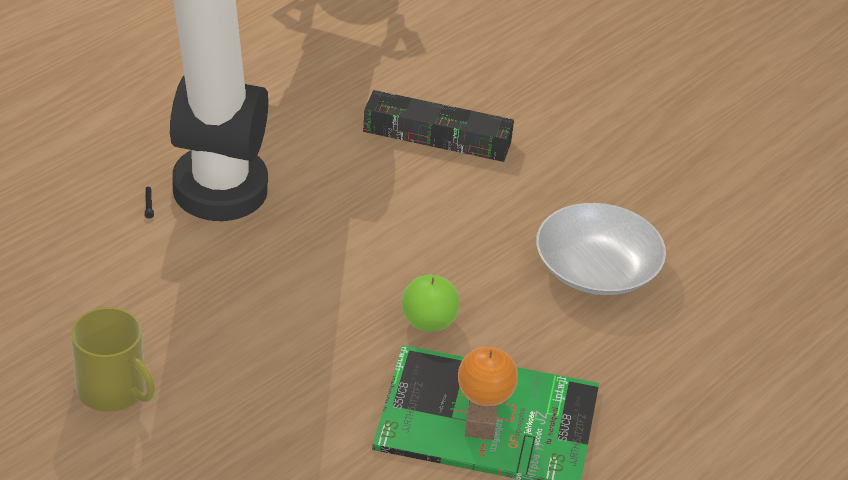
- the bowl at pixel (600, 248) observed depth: 2.45 m
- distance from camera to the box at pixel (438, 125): 2.56 m
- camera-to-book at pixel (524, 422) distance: 2.20 m
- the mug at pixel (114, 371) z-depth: 2.14 m
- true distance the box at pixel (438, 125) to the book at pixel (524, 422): 0.52 m
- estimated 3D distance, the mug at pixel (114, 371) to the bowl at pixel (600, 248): 0.68 m
